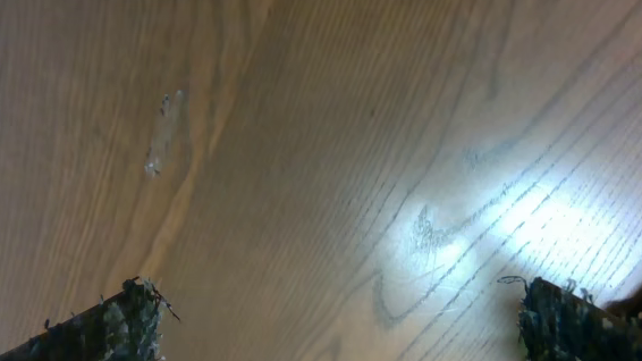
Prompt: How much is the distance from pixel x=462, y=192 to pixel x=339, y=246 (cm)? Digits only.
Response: 11.5

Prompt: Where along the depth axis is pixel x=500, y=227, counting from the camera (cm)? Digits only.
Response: 30.4

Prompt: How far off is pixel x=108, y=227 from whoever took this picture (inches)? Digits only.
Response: 13.9

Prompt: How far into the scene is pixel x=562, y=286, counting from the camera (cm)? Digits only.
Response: 31.3

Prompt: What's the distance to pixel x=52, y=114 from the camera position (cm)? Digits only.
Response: 32.2

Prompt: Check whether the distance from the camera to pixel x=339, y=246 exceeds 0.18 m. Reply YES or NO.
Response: YES

